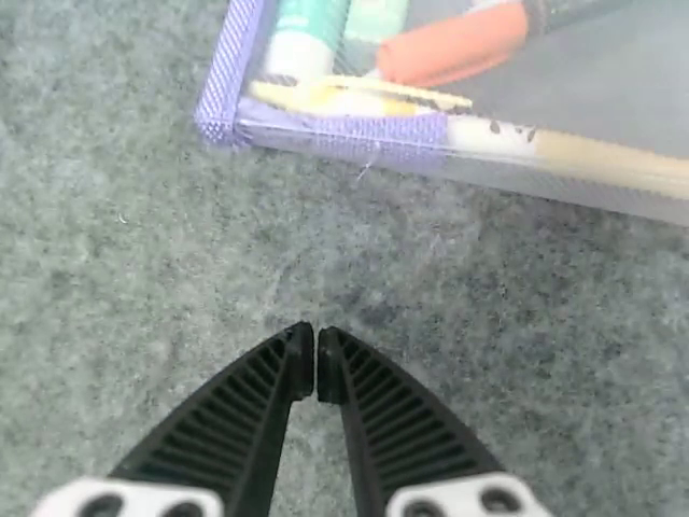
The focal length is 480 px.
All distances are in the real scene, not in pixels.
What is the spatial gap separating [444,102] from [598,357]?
90mm

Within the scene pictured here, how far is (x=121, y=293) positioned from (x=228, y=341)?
37 millimetres

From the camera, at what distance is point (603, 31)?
0.529 ft

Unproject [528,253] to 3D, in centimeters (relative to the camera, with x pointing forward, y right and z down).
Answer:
(14.7, 5.3, -0.2)

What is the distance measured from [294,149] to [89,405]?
9.8cm

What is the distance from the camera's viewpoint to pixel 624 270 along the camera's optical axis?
146 mm

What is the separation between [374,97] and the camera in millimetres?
156

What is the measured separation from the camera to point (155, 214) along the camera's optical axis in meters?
0.153

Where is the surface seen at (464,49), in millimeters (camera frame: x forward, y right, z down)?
(159, 36, -68)

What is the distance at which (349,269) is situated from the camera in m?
0.148

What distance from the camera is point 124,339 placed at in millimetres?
145

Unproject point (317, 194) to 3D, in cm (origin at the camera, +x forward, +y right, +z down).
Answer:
(15.3, -1.2, -2.0)

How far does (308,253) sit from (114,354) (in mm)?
64

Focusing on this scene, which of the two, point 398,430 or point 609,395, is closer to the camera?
point 398,430

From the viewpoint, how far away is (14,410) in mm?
142

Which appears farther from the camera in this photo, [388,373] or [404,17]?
[404,17]

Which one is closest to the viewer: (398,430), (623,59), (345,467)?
(398,430)

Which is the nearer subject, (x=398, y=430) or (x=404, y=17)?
(x=398, y=430)

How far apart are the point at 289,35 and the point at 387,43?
0.032 meters

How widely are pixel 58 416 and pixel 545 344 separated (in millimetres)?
143

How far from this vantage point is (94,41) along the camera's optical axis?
16.4 cm

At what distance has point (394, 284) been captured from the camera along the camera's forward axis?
0.146 metres

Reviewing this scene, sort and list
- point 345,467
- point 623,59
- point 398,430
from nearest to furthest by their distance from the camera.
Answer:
point 398,430
point 345,467
point 623,59
